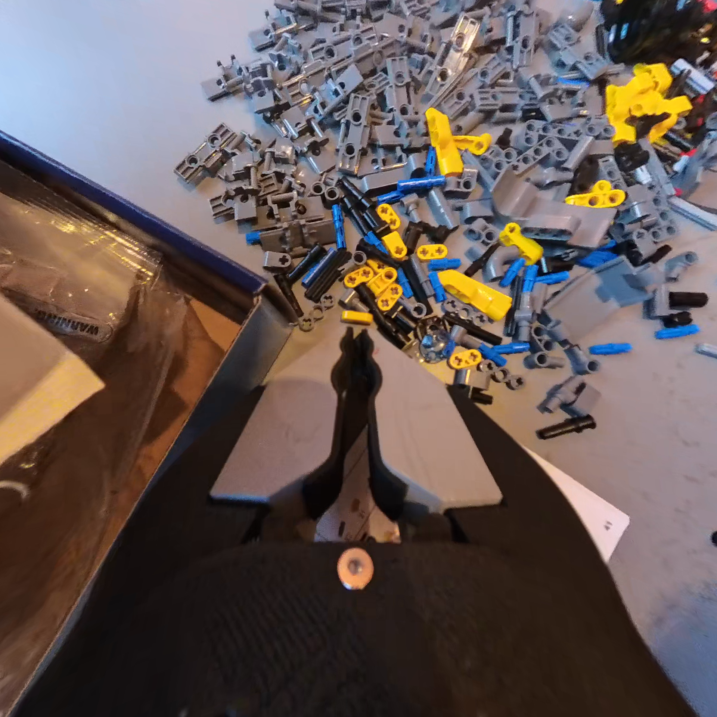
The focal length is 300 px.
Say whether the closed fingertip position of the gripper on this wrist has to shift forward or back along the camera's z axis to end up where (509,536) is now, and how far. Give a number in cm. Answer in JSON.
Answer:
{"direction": "back", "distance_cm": 9.4}

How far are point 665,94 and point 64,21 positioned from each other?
34.7cm

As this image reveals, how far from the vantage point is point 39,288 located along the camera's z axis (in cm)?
11.0

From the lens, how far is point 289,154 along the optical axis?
0.162m

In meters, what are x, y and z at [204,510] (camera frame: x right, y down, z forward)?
(-0.032, 0.031, 0.062)

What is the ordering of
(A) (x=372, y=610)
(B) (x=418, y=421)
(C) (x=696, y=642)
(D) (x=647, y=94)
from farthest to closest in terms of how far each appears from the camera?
(D) (x=647, y=94) > (C) (x=696, y=642) > (B) (x=418, y=421) > (A) (x=372, y=610)

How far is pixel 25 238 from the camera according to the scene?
0.370 feet

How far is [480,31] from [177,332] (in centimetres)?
22.8

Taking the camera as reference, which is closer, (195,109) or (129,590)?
(129,590)

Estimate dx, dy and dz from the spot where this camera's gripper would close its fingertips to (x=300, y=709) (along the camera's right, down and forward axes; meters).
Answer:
(-0.007, 0.058, -0.115)

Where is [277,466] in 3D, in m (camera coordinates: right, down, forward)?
(-0.019, 0.025, 0.071)

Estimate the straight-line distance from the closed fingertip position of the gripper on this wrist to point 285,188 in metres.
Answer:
0.083

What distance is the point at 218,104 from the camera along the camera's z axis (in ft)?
0.559

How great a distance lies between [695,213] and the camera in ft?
0.512

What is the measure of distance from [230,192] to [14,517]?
16.2 centimetres

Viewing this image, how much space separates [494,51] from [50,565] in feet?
1.085

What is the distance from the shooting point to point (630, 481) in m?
0.144

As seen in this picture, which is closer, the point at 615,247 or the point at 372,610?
the point at 372,610

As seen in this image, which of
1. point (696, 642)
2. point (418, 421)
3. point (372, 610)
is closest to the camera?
point (372, 610)

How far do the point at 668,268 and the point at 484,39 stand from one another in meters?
0.157

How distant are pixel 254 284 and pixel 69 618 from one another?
11.5 centimetres

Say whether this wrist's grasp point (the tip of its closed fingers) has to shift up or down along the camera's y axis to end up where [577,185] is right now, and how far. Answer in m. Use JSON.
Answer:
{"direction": "up", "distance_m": 0.074}

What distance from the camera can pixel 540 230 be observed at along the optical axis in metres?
0.146

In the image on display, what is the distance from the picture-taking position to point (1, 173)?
10.9 centimetres

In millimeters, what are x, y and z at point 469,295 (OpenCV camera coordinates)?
(55, -31, 149)

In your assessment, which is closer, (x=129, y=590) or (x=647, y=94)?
(x=129, y=590)

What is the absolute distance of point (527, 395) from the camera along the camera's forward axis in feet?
0.493
